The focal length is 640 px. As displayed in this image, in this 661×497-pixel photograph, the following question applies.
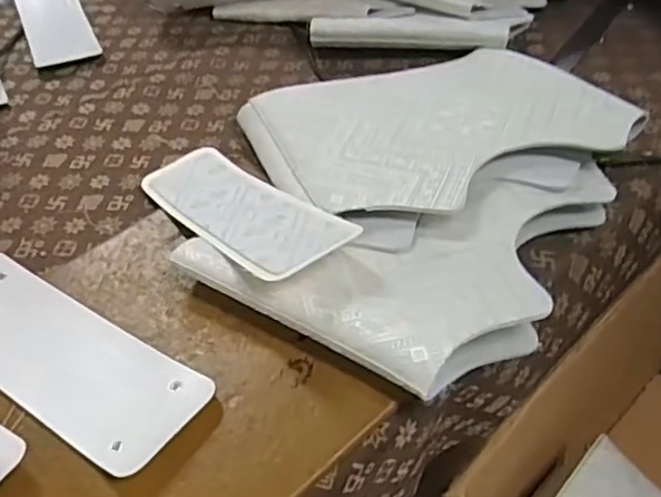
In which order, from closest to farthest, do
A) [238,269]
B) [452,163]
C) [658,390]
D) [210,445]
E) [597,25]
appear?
[210,445] < [238,269] < [452,163] < [597,25] < [658,390]

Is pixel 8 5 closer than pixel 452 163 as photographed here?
No

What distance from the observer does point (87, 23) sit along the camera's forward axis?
0.90 m

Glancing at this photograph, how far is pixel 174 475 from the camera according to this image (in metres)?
0.41

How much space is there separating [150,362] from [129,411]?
0.04 metres

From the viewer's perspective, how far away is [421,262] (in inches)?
19.53

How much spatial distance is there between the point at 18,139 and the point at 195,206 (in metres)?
0.29

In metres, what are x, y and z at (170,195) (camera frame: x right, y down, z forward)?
(-0.152, -0.050, 0.610)

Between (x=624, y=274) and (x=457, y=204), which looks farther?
(x=624, y=274)

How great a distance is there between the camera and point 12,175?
0.68 meters

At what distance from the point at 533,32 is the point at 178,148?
18.31 inches

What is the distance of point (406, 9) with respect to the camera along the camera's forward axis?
0.86 metres

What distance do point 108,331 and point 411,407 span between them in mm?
244

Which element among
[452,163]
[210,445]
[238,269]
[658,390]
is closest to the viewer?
[210,445]

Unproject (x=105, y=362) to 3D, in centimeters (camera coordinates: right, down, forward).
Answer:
(-16.9, 8.6, 47.9)

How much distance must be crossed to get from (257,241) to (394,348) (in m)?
0.14

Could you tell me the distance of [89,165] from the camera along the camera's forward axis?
680 mm

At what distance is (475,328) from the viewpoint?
0.43 meters

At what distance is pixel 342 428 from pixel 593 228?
0.28 meters

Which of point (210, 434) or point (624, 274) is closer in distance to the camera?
point (210, 434)

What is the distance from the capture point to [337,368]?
1.505 ft

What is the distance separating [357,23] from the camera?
74.5 centimetres

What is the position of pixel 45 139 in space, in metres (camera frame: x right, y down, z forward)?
(-0.320, -0.122, 0.717)
